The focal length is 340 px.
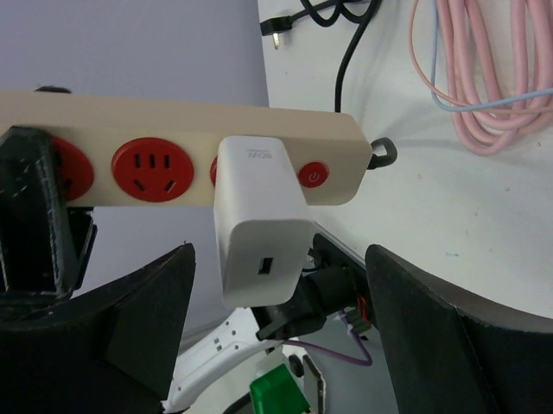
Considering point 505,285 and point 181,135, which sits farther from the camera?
point 505,285

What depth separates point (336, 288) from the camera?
17.81 inches

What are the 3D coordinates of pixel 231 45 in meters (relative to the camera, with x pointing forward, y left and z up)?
(0.575, 0.089, 0.285)

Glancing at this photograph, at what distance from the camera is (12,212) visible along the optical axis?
14.2 cm

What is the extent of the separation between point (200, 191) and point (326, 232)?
393mm

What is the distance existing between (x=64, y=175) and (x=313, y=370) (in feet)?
2.38

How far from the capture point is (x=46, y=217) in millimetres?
147

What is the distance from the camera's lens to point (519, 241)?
25.4 centimetres

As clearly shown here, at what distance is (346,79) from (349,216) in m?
0.18

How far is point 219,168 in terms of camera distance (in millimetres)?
142

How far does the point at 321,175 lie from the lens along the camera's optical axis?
174 mm

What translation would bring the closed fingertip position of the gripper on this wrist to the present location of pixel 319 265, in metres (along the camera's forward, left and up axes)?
(0.388, -0.058, -0.065)

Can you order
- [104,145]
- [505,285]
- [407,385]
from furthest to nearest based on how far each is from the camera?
[505,285]
[104,145]
[407,385]

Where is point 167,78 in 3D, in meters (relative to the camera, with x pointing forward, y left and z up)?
(0.552, 0.190, 0.220)

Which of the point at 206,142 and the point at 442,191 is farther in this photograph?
the point at 442,191

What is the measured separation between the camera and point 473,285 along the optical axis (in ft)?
1.00

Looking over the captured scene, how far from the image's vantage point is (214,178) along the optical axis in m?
0.16

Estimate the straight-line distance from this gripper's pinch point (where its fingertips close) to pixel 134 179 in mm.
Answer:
74

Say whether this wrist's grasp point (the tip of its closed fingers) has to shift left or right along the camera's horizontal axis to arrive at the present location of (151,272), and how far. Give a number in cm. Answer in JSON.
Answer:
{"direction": "left", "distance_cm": 4.1}

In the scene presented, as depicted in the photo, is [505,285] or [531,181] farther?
[505,285]

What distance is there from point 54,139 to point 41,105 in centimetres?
1.9

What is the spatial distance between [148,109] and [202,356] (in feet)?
1.27

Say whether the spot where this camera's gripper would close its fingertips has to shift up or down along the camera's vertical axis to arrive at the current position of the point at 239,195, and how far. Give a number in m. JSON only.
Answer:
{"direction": "up", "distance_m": 0.024}

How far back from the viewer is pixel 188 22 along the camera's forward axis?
0.54 meters

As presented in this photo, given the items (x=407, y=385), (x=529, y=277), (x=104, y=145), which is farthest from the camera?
(x=529, y=277)

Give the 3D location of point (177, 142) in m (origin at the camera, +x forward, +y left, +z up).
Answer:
(0.149, 0.046, 0.031)

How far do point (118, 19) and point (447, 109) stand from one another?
19.09 inches
